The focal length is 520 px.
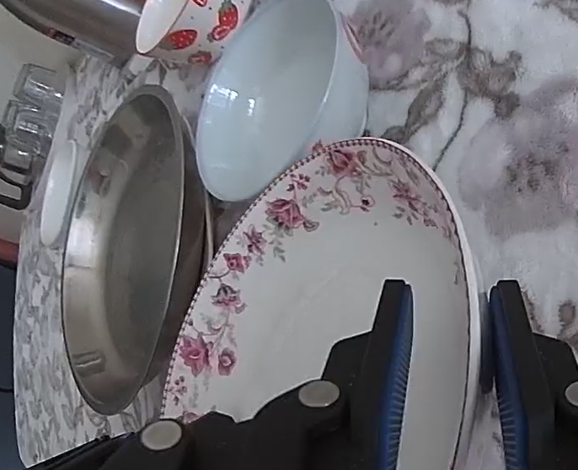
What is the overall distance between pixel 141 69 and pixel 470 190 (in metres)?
0.458

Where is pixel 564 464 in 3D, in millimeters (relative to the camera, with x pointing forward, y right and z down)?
(64, 38, 36)

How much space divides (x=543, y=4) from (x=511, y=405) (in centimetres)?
18.9

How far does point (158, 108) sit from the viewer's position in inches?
14.35

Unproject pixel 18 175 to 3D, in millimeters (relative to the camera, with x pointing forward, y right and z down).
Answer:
(889, -526, -87)

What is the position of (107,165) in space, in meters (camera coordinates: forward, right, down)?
(0.446, -0.167, -0.055)

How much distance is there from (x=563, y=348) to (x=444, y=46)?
0.188 meters

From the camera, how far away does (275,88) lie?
0.297 meters

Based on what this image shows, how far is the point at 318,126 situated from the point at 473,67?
7.8 cm

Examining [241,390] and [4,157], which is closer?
[241,390]

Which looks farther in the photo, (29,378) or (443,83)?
(29,378)

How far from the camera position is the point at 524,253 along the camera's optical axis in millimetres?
186

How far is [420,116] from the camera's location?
0.781 ft

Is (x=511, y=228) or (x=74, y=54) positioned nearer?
(x=511, y=228)

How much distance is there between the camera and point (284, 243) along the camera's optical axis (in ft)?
0.735

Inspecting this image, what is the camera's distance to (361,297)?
0.186 m

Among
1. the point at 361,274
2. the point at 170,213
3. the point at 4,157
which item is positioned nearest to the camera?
the point at 361,274

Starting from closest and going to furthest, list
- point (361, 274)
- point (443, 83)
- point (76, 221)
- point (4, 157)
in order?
point (361, 274), point (443, 83), point (76, 221), point (4, 157)

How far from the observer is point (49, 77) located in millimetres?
840

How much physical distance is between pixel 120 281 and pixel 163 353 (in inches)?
5.77

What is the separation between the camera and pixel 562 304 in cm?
17.1

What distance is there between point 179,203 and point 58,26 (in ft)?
1.411

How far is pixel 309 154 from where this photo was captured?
0.199m
